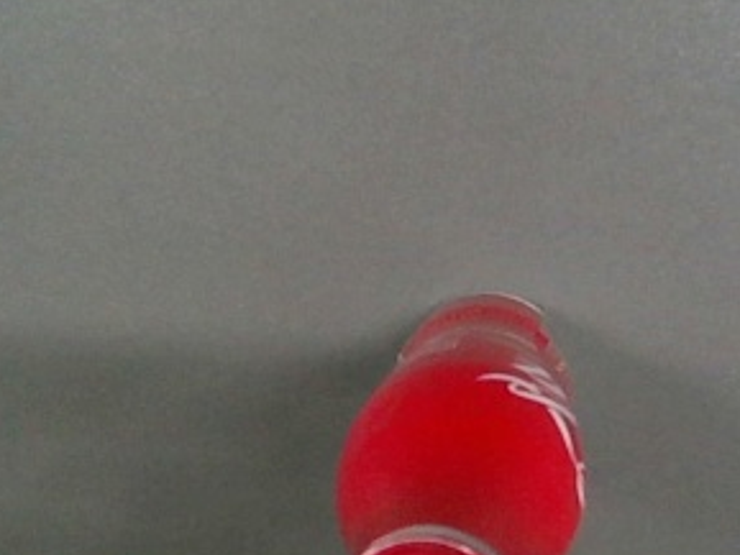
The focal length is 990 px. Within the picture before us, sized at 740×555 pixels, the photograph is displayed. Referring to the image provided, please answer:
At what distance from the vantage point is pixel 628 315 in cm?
30.2

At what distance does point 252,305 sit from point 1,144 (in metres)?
0.09

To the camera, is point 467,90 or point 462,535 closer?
point 462,535

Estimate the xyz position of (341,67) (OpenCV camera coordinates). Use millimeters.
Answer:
(-8, -64, 305)

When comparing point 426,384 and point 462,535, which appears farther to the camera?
point 426,384

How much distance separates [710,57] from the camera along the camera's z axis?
28.9 cm

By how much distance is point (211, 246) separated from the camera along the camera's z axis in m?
0.32

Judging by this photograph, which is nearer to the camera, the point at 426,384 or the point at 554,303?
the point at 426,384

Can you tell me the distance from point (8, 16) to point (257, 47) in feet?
0.25

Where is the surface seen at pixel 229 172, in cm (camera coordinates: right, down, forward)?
(-4.3, -3.2, 31.4)

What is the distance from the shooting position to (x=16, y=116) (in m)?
0.32

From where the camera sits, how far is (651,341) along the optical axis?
30.2 centimetres

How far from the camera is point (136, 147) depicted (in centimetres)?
31.7

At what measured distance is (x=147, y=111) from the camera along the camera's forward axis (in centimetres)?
31.5

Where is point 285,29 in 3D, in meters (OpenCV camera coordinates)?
(-0.025, -0.075, 0.306)

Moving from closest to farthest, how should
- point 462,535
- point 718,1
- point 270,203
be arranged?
point 462,535
point 718,1
point 270,203

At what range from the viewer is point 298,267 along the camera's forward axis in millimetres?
315

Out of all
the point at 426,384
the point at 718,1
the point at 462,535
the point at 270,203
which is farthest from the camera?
the point at 270,203

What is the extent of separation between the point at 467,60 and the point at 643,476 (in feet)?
0.47

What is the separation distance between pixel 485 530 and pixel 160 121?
0.20 meters

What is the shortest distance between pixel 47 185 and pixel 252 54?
0.253 feet

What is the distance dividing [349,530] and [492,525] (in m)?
0.03

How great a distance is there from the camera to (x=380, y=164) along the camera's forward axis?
307 mm
